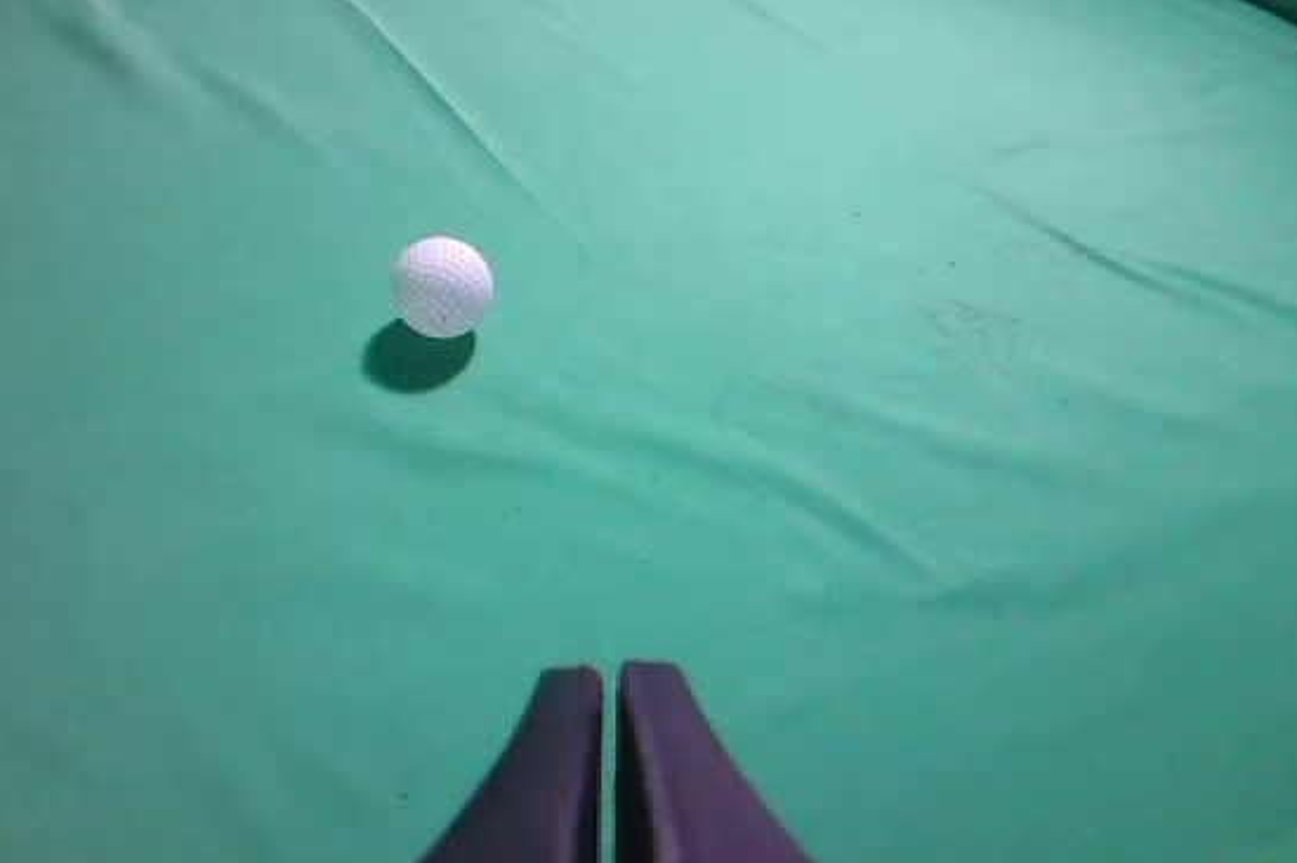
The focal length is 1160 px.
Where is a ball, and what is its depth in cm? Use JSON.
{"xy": [442, 277], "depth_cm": 44.1}
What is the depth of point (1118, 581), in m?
0.412
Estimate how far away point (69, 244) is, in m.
0.488
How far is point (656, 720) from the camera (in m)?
0.102
